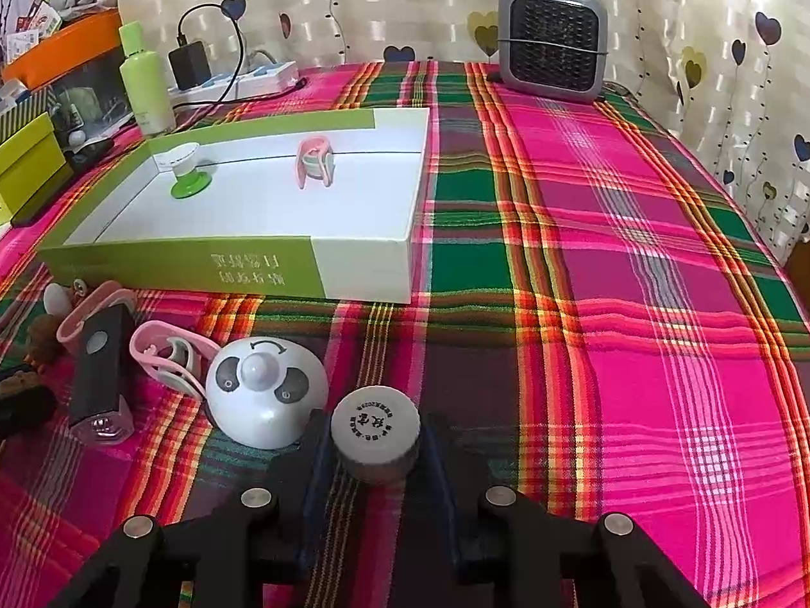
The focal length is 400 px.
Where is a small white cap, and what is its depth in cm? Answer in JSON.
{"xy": [376, 424], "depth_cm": 11.2}
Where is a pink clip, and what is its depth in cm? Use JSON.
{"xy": [316, 151], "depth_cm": 24.6}
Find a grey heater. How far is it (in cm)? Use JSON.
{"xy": [551, 26], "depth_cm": 28.1}
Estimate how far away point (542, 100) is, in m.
0.342
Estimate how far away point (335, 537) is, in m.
0.109
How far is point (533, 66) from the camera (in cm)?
32.1
